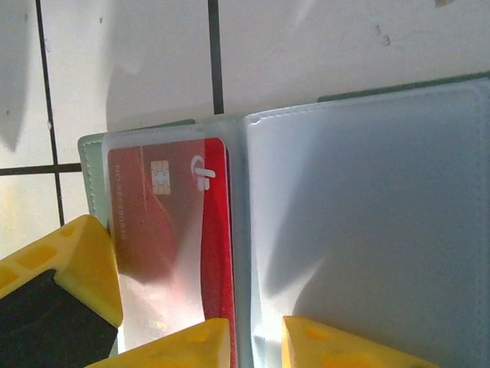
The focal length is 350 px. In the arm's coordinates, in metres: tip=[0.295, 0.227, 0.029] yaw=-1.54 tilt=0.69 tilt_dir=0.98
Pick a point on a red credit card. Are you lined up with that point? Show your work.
Red credit card: at (170, 186)
Spot straight below the gripper: (277, 320)
Offset right in the image ≈ -0.033 m
Offset up in the image ≈ 0.039 m
Image right, in the arm's axes = (cos(yaw), sin(yaw)) = (cos(-1.54), sin(-1.54)) = (0.031, -1.000)
Image up, in the arm's axes = (-sin(yaw), cos(yaw)) = (1.000, 0.031)
Move = offset right × image right + offset up × image up = -0.033 × (0.031, -1.000) + 0.039 × (1.000, 0.031) = (0.038, 0.034) m
Target = tip + move = (0.295, 0.227) + (0.038, 0.034) = (0.333, 0.261) m
Length of the move = √(0.038² + 0.034²) = 0.051 m
Lined up (within 0.02 m)? 0.051 ≥ 0.02, so no
